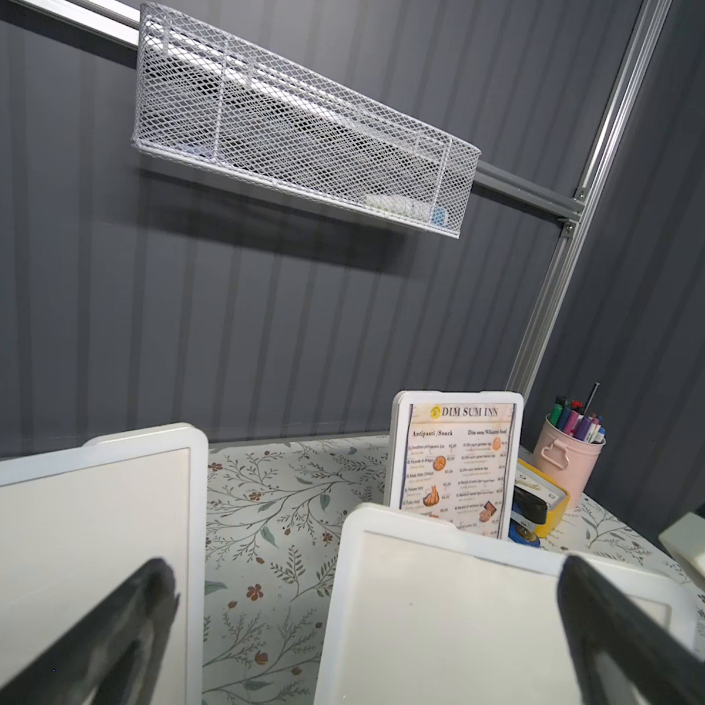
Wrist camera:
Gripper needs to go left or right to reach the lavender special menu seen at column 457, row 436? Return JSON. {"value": "right"}
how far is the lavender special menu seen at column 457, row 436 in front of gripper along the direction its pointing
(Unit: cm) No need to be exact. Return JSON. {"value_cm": 25}
